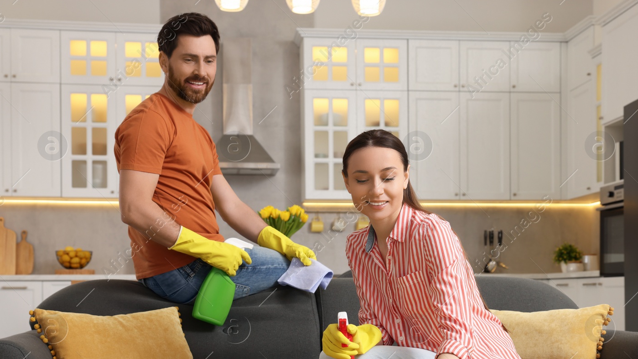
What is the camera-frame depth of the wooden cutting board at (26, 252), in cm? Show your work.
Opposite edges: (25, 230), (24, 274)
Real span across the line of sight ≈ 35.0 cm
Span in the image = √((25 - 24)² + (274 - 230)²) = 44 px
Focal length ≈ 640 px
Distance = focal length × real span / span in the image = 640 × 35.0 / 44 = 509.1 cm
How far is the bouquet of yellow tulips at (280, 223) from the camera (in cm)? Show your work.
Opposite edges: (260, 216), (308, 216)
Real span across the line of sight ≈ 24.3 cm
Span in the image = 308 - 260 = 48 px
Distance = focal length × real span / span in the image = 640 × 24.3 / 48 = 324.0 cm
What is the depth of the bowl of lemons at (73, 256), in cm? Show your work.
Opposite edges: (56, 252), (90, 259)
Real span across the line of sight ≈ 27.1 cm
Span in the image = √((90 - 56)² + (259 - 252)²) = 35 px
Distance = focal length × real span / span in the image = 640 × 27.1 / 35 = 495.5 cm
